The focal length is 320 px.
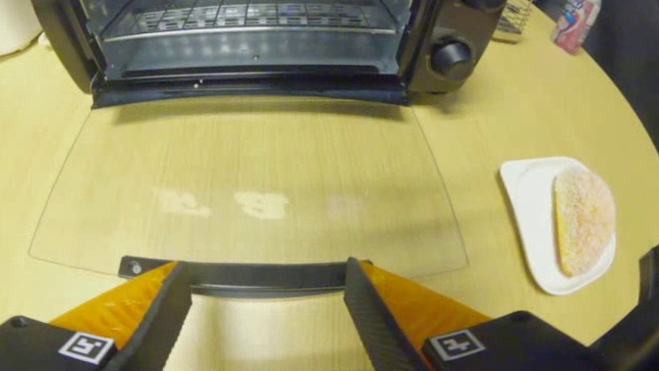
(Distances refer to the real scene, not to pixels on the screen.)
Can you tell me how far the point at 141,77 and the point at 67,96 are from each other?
5.10 inches

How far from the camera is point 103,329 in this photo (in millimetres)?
74

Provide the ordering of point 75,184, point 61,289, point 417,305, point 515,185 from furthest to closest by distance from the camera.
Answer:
point 515,185 > point 75,184 > point 61,289 > point 417,305

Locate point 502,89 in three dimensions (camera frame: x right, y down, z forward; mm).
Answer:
(210, -119, 327)

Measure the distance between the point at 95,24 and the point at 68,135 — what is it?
4.84 inches

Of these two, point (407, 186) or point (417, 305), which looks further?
point (407, 186)

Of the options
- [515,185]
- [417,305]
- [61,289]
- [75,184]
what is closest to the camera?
[417,305]

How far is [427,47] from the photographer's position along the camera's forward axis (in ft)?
0.698

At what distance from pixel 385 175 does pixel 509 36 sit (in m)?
0.363

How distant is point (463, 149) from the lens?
0.271 m

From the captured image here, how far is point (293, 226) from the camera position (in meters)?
0.214

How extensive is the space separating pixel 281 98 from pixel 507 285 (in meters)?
0.260

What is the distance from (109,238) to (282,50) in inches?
8.32

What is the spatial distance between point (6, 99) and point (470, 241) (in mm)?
518

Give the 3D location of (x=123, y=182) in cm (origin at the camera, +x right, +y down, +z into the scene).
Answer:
(-15.4, 0.1, 20.8)

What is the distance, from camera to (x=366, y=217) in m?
0.225

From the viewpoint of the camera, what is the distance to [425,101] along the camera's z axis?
0.295 meters

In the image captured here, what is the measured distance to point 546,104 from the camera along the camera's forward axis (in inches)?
12.95

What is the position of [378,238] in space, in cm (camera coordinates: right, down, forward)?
(3.4, 4.2, 21.8)

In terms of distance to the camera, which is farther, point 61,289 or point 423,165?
point 423,165

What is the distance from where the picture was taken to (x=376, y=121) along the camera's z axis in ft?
0.887

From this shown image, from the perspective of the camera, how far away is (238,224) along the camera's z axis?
20.8cm

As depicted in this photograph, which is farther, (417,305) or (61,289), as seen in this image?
(61,289)
